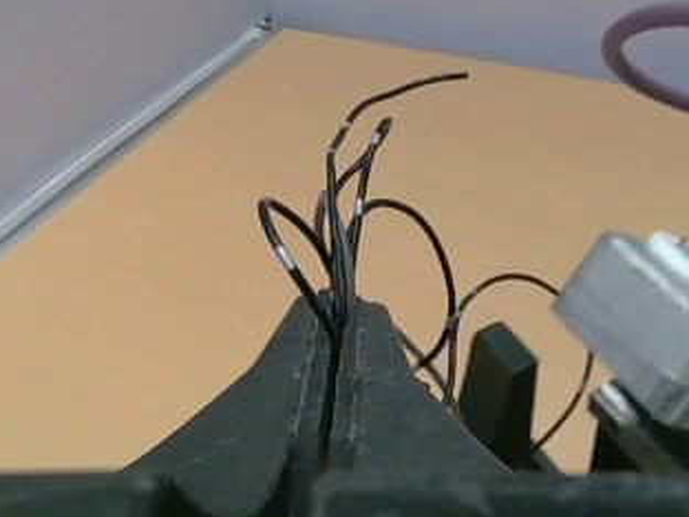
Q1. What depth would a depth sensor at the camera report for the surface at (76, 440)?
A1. Close to 54.0 cm.

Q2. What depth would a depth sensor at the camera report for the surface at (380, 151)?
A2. Close to 75.4 cm.

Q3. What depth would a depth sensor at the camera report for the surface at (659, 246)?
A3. Close to 18.6 cm.

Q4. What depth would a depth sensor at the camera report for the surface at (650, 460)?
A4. Close to 22.3 cm.

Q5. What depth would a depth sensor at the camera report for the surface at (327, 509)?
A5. Close to 3.9 cm.

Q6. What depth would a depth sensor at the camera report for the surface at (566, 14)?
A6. Close to 81.5 cm.

